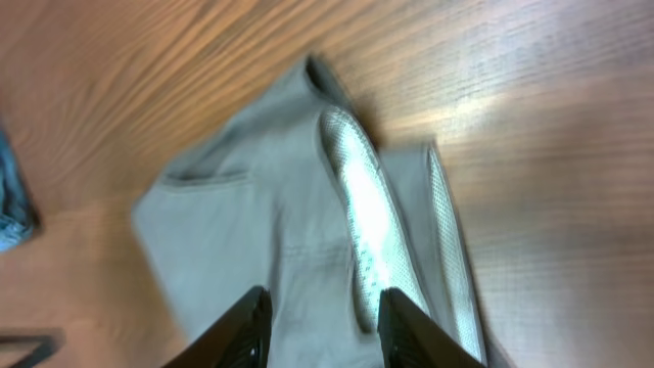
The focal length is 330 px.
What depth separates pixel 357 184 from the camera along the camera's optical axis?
0.20m

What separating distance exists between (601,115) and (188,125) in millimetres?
270

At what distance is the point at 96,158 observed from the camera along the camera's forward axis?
362mm

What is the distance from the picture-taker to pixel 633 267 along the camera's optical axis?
0.15 meters

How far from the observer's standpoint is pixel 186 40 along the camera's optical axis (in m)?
0.26

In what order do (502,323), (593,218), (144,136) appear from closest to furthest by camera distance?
(593,218) < (502,323) < (144,136)

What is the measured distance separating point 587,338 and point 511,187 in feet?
0.28

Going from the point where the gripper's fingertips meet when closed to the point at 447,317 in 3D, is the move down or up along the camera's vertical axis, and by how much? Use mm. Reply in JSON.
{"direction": "down", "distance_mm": 47}

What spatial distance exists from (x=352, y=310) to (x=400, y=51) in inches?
6.47

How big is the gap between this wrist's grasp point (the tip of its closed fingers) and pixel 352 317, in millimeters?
142

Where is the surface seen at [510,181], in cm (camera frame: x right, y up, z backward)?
(9.5, 0.1, -16.8)

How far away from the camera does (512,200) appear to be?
0.17m

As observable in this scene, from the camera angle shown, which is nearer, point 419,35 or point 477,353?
point 419,35

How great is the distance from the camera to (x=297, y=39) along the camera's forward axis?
20.8 centimetres

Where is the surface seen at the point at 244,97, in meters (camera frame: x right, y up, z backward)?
(-0.057, 0.061, -0.240)

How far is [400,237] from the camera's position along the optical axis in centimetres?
20.0

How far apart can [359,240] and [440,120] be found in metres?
0.09

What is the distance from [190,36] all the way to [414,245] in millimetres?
223

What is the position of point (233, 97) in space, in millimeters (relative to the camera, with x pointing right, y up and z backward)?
(-67, 63, -245)

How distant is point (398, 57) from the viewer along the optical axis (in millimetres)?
181

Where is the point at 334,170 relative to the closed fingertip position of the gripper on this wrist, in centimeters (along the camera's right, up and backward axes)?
(0.7, 4.2, -10.7)

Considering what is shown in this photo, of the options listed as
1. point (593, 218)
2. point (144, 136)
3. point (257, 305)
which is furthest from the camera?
point (144, 136)

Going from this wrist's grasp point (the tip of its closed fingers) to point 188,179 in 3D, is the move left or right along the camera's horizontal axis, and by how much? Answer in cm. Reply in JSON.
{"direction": "left", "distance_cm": 10.4}

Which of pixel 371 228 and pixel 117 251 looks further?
pixel 117 251

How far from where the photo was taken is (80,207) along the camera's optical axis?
0.41 metres

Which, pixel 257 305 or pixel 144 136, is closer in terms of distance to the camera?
pixel 257 305

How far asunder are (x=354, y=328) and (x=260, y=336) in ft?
0.53
